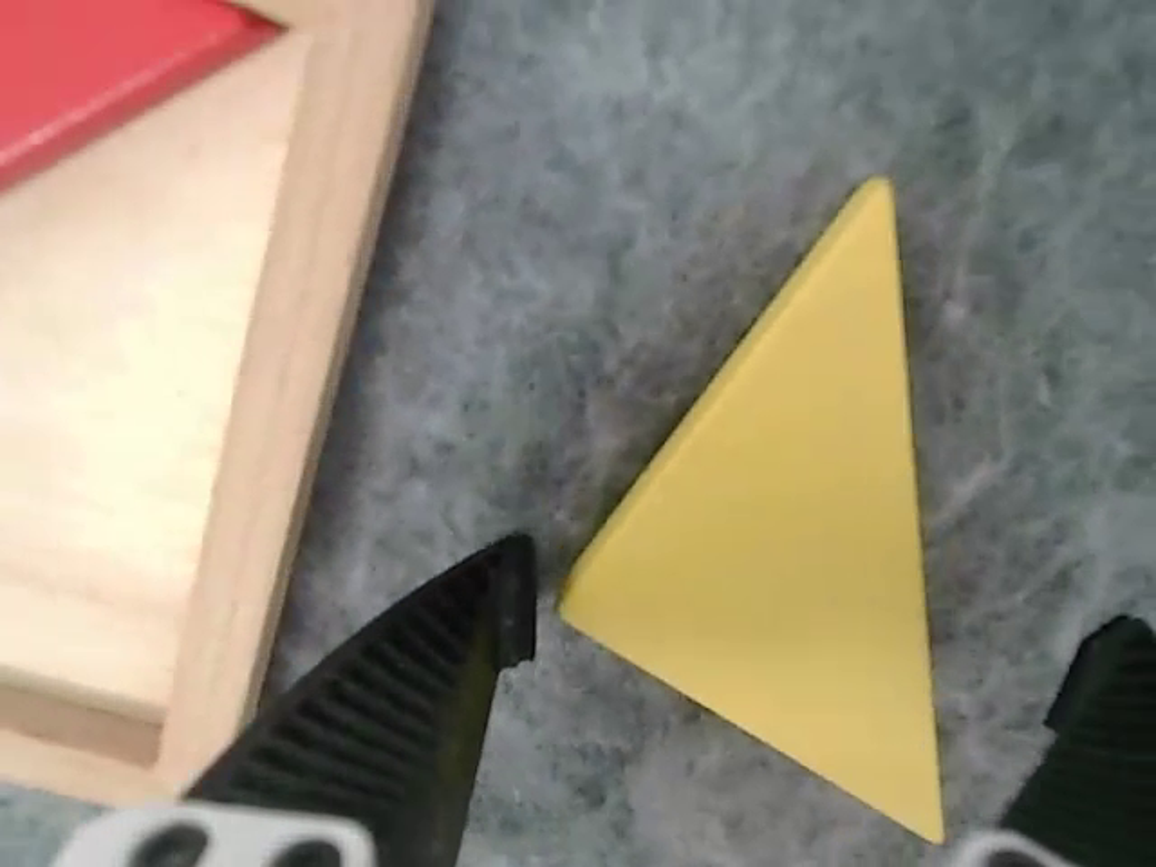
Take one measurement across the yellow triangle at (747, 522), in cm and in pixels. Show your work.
Real span ≈ 4.2 cm
Endpoints: (599, 534), (916, 509)
Span in the image = √((916 - 599)² + (534 - 509)²) = 318 px
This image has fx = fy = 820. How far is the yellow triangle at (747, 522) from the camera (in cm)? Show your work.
Depth = focal length · real span / span in the image = 820 · 4.2 / 318 = 10.8 cm
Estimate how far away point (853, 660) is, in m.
0.12
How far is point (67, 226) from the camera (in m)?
0.10
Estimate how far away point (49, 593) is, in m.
0.12
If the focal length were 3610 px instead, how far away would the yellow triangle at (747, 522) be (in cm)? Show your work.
Depth = focal length · real span / span in the image = 3610 · 4.2 / 318 = 47.7 cm
